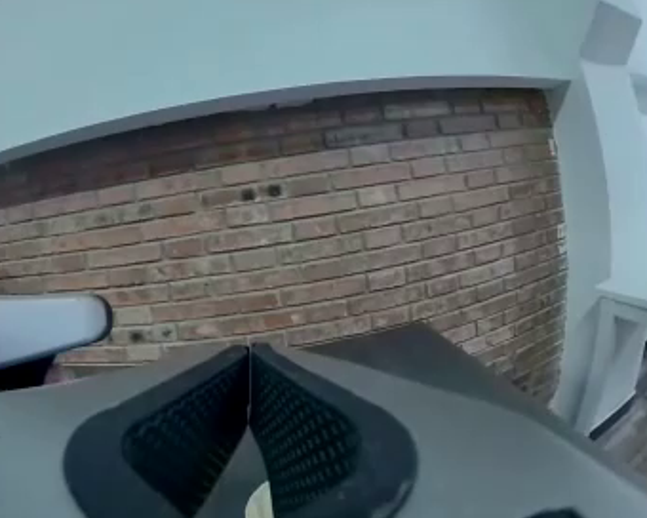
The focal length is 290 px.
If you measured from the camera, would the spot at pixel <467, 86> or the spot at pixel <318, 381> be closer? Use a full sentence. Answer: In this photo, of the spot at pixel <467, 86> and the spot at pixel <318, 381>, the one closer to the camera is the spot at pixel <318, 381>.
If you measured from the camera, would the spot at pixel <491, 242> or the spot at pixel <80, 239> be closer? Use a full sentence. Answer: In this photo, of the spot at pixel <491, 242> and the spot at pixel <80, 239>, the one closer to the camera is the spot at pixel <80, 239>.
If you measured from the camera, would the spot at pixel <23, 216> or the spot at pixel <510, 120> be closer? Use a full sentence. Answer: In this photo, of the spot at pixel <23, 216> and the spot at pixel <510, 120>, the one closer to the camera is the spot at pixel <23, 216>.
